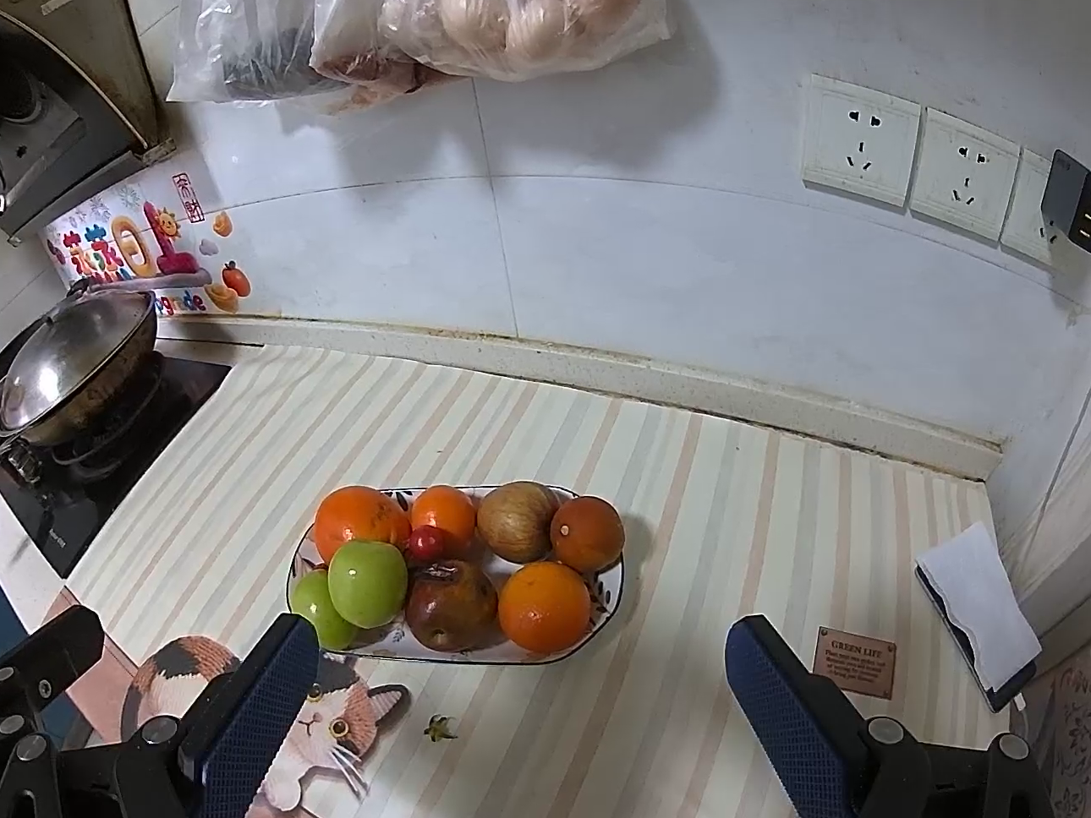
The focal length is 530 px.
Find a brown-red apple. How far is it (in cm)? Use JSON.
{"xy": [452, 605], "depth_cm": 33.6}
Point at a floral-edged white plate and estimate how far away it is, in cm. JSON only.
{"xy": [608, 589], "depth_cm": 37.7}
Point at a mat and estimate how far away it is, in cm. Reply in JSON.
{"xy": [608, 744], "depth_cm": 32.1}
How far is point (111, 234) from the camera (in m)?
0.668
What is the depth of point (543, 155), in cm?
38.1
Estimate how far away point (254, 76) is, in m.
0.269
